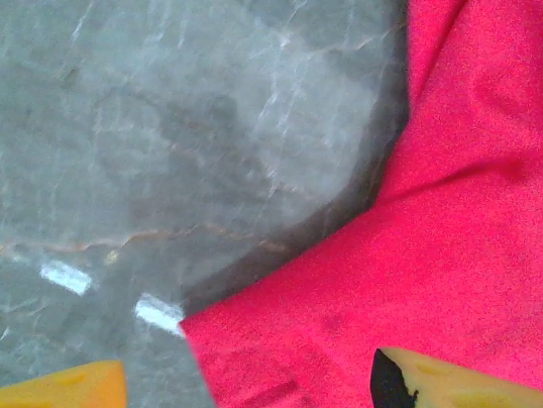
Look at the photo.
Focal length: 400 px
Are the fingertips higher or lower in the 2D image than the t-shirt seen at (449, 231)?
Lower
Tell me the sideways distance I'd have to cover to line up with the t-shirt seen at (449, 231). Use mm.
81 mm to the right
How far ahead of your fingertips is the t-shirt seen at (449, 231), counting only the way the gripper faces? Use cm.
Approx. 7.3 cm
